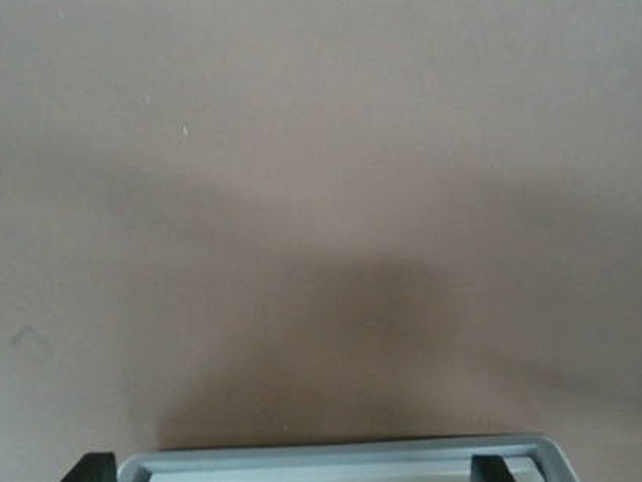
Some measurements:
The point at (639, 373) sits 370 mm from the camera.
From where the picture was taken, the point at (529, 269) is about 350 mm away.
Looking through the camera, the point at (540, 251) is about 345 mm away.
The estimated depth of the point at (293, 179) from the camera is 338 mm.
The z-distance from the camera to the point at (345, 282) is 358 mm.
